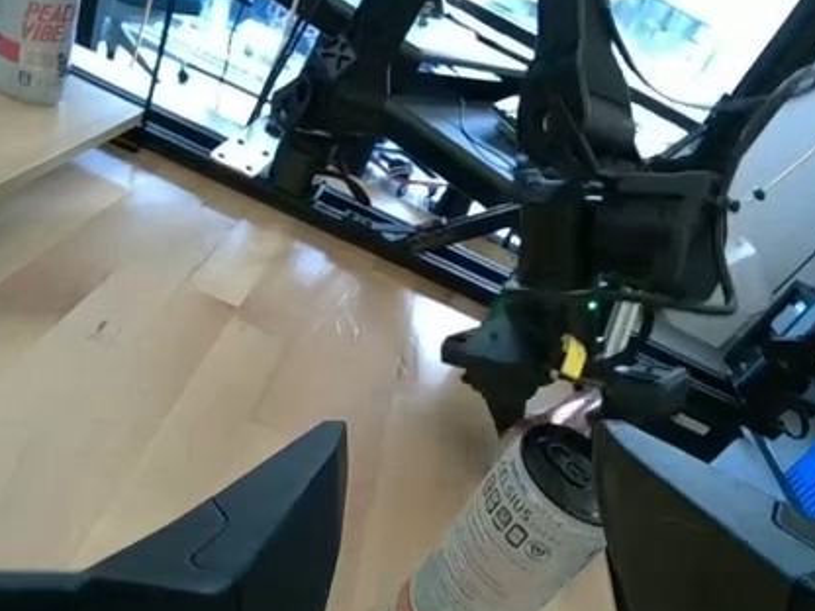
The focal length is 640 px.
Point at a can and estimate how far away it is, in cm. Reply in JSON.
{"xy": [524, 543], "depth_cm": 25.8}
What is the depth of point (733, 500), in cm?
7.4
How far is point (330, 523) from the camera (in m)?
0.090
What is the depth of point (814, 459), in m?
2.610
